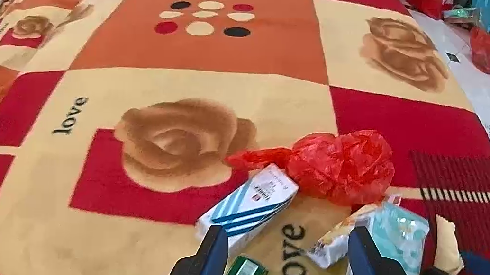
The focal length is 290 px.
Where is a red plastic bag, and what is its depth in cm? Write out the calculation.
Location: (345, 169)
Endpoints: (308, 135), (311, 195)
Size in the image = sqrt((311 - 308)^2 + (195 - 135)^2) = 60 px
Real size: about 4.4 cm
Depth = focal length * real size / size in the image = 290 * 4.4 / 60 = 21.3 cm
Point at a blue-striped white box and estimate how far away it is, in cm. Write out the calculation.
Location: (266, 193)
Endpoints: (231, 194), (262, 226)
Size in the image = sqrt((262 - 231)^2 + (226 - 194)^2) = 45 px
Real size: about 3.0 cm
Depth = focal length * real size / size in the image = 290 * 3.0 / 45 = 19.3 cm
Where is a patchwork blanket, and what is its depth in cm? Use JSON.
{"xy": [92, 122], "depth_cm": 24.7}
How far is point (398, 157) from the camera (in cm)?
27.6
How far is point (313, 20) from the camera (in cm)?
40.4
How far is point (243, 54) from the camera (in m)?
0.33
